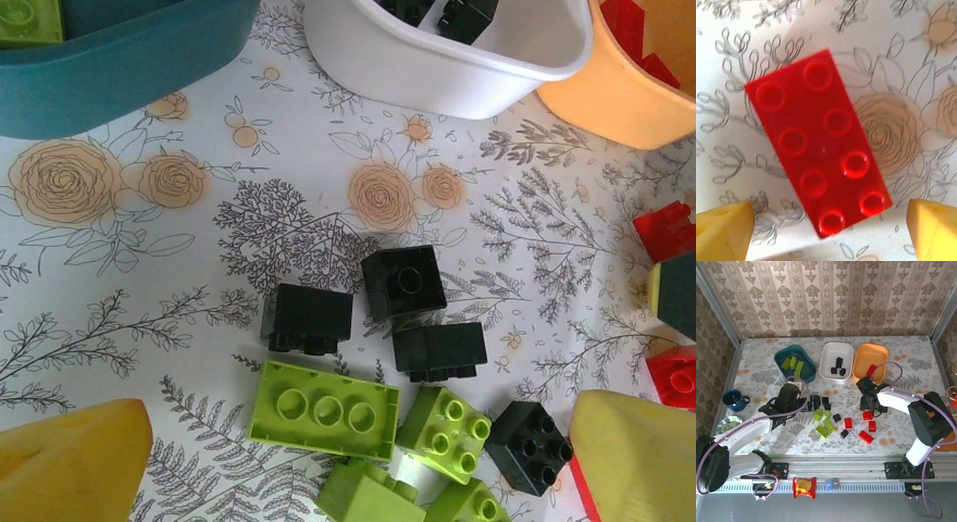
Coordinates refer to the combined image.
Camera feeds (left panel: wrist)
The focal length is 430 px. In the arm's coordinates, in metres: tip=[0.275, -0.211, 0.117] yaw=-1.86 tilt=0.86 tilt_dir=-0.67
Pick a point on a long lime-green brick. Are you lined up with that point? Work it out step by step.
Long lime-green brick: at (324, 409)
Going straight down, the gripper lands at: (270, 412)
Gap right in the picture ≈ 0.024 m
Gap up in the picture ≈ 0.001 m
Picture right, in the arm's axes = (cos(yaw), sin(yaw)) = (cos(-1.86), sin(-1.86)) = (-0.285, -0.958)
Picture up, in the arm's axes = (-sin(yaw), cos(yaw)) = (0.958, -0.285)
Move = gap right × picture right + gap up × picture up = 0.024 × (-0.285, -0.958) + 0.001 × (0.958, -0.285) = (-0.006, -0.023) m
Target = tip + move = (0.275, -0.211) + (-0.006, -0.023) = (0.269, -0.234) m
Distance to move = √((-0.006)² + (-0.023)²) = 0.024 m
Lined up (within 0.02 m)? 0.024 ≥ 0.02, so no
